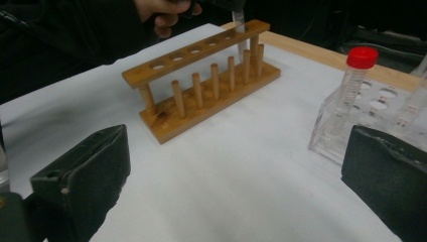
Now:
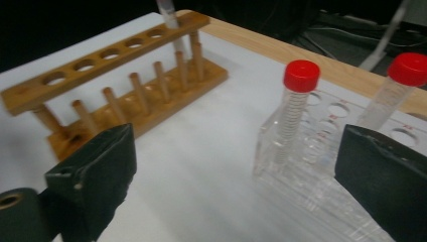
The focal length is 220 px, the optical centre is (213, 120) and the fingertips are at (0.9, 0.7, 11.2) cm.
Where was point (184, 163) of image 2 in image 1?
[247, 137]
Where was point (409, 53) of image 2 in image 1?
out of view
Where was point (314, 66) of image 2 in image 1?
[373, 50]
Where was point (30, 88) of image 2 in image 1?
[143, 70]
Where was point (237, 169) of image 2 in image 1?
[294, 144]
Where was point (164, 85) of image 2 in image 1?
[233, 76]
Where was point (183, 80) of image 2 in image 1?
[246, 74]
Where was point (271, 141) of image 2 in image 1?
[331, 113]
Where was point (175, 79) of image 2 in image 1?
[238, 74]
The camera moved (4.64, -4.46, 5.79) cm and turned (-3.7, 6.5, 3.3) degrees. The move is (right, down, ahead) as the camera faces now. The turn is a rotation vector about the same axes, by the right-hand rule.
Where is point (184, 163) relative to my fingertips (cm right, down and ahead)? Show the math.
Match in image 1: (247, 137)
Lens distortion: small
Corrected for the turn = (247, 137) rotated by (3.7, -6.5, -3.3) degrees = (222, 121)
Disparity in y = 121 - 163 = -42 px
Pixels from centre = 121 - 120 = 1 px
Depth = (focal length * move down - pixels from centre * move ahead) / disparity = (220 * (-4.46) - 1 * 5.79) / (-42) = (-981.2 - 5.79) / (-42) = -986.99 / (-42) = 23.5 cm
Right of the camera = (x - centre x) * depth / focal length = (184 - 213) * 23.5 / 220 = -3.1 cm
Down from the camera = (y - centre y) * depth / focal length = (163 - 120) * 23.5 / 220 = 4.6 cm
Offset = (right, down, depth) - fingertips = (-3.1, 4.6, 23.5) - (0.9, 0.7, 11.2) = (-4.0, 3.9, 12.3) cm
Between the fingers? no
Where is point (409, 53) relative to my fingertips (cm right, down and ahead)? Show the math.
Match in image 1: out of view, so can't triangulate
Estimated depth: about 13.7 cm
Right of the camera: about 12.4 cm
Down from the camera: about -4.2 cm
Offset = (right, down, depth) - fingertips = (12.4, -4.2, 13.7) - (0.9, 0.7, 11.2) = (11.5, -4.9, 2.5) cm
Between the fingers? no
